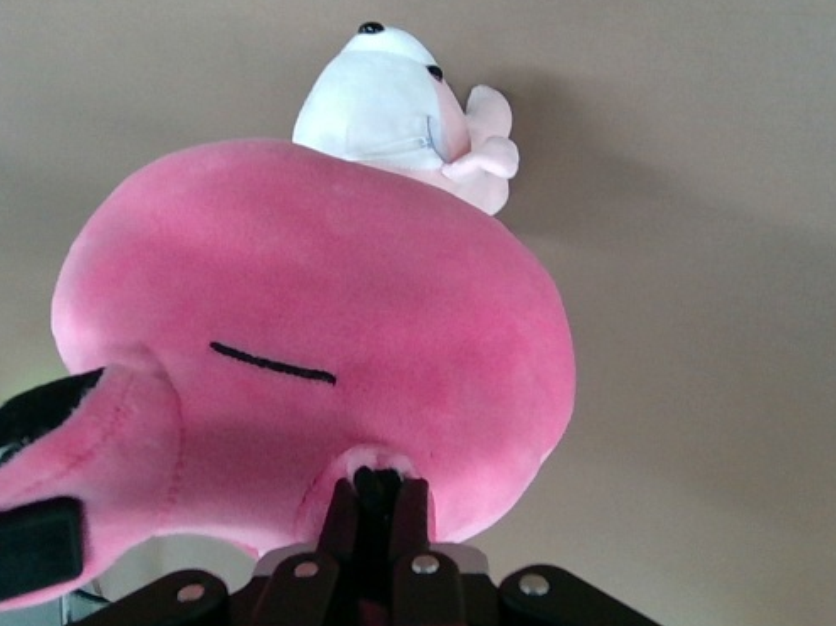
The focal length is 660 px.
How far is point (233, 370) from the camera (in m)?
0.169
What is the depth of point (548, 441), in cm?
18.7
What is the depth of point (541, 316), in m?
0.192
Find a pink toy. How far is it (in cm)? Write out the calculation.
Location: (287, 316)
Edge pixels: (184, 151), (242, 546)
Apparent size = √((242 - 184)² + (546 - 151)²) = 399 px
Real size ≈ 11.6 cm
Distance from the camera = focal length · real size / apparent size = 660 · 11.6 / 399 = 19.2 cm
